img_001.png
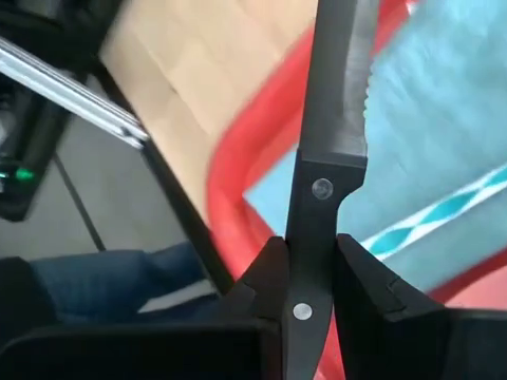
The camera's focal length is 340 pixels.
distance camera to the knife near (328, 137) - 3.8 inches
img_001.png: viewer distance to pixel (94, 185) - 73.1 inches
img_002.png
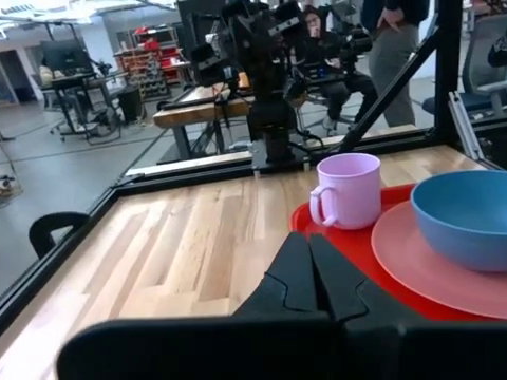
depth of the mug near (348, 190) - 17.2 inches
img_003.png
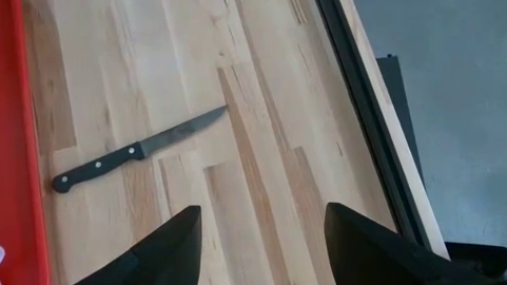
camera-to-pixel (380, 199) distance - 14.8 inches
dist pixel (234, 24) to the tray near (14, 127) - 11.3 inches
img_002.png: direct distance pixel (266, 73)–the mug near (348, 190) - 10.7 inches
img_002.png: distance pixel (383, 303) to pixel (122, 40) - 229.0 inches
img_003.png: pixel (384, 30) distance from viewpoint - 54.3 inches
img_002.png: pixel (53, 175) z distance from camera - 158.5 inches
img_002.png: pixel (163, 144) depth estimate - 169.5 inches
